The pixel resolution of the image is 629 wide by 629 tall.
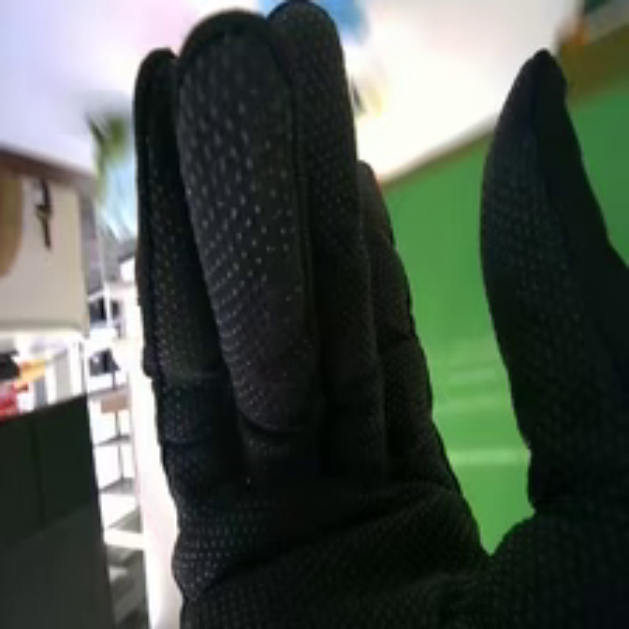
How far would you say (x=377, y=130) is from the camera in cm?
26.3

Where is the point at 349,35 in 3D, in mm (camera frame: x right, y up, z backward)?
(17, 85, -172)

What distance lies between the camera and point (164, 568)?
3257 millimetres

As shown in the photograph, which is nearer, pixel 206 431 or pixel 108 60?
pixel 206 431

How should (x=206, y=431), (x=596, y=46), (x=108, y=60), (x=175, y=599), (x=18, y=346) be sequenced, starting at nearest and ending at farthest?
1. (x=206, y=431)
2. (x=108, y=60)
3. (x=596, y=46)
4. (x=18, y=346)
5. (x=175, y=599)

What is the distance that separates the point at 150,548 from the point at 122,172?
383.8 centimetres

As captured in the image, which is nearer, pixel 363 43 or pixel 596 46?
pixel 363 43

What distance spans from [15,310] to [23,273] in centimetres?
12.0

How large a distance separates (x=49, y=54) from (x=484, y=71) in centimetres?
25.9

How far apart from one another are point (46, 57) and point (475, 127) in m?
0.317

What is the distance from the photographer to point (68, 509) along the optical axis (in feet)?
2.418

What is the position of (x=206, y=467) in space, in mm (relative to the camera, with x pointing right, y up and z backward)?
(-27, -21, -77)

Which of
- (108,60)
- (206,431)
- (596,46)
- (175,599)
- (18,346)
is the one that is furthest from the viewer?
(175,599)

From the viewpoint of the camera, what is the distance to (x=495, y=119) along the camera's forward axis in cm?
29.3

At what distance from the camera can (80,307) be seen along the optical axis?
1.834 m

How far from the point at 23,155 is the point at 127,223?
0.263 ft

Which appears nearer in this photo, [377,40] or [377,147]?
[377,40]

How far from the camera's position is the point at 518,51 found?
0.701 ft

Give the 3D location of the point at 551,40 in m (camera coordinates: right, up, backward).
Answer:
(0.158, 0.104, -0.213)

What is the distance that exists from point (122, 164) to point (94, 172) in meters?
0.076

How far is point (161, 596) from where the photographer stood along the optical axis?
128.86 inches

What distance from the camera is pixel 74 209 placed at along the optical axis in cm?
188.7

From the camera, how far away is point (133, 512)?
13.218 ft
